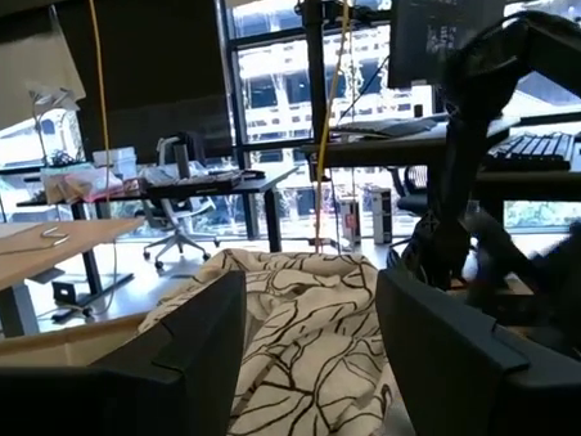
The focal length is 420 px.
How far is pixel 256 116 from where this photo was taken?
3405mm

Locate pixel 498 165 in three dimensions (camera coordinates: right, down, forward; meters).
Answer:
(0.516, -0.131, 1.067)

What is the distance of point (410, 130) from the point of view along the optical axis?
112.1 centimetres

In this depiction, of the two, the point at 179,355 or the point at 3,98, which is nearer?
the point at 179,355

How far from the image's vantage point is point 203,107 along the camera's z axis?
329.8cm

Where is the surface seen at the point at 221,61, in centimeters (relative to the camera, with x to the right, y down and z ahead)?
(-53.5, -121.2, 319.2)

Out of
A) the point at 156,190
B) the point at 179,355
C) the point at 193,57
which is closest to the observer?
the point at 179,355

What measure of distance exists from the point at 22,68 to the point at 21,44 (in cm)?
19.7

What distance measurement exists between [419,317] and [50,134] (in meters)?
4.081

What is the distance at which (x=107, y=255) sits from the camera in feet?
10.848

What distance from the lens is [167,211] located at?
11.111 feet

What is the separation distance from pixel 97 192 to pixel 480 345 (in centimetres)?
247.5

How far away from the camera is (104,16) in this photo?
322.0cm

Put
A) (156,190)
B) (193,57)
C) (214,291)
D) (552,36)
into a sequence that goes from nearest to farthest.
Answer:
(214,291)
(552,36)
(156,190)
(193,57)

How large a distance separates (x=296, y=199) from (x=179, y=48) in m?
1.510

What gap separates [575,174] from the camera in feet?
3.191

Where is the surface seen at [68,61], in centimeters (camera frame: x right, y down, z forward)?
(-184.7, -130.6, 333.9)

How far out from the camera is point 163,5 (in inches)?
123.63

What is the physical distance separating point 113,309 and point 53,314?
399 mm

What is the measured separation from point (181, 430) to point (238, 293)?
37mm

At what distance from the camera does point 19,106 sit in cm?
349.9

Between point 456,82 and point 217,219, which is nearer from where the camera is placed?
point 456,82

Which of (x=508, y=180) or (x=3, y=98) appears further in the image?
(x=3, y=98)
